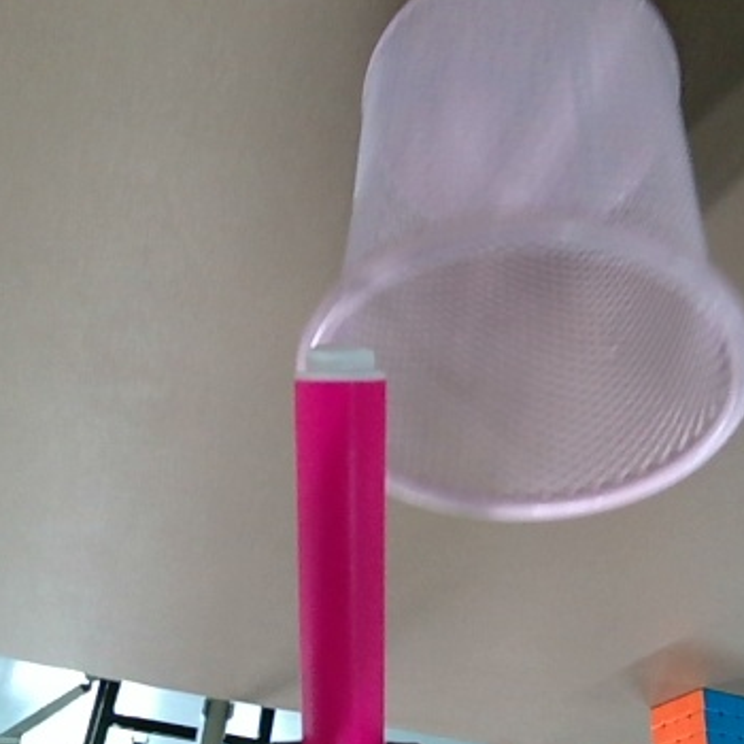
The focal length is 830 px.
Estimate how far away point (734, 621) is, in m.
0.479
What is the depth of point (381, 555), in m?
0.135
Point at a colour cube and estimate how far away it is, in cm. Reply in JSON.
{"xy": [711, 742], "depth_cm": 55.3}
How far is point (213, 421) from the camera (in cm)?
34.0
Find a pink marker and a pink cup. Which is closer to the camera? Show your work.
Pink marker: pixel (339, 598), depth ≈ 13.1 cm
Pink cup: pixel (549, 277), depth ≈ 22.0 cm
Compare the depths: 13.1 < 22.0
Closer: pink marker
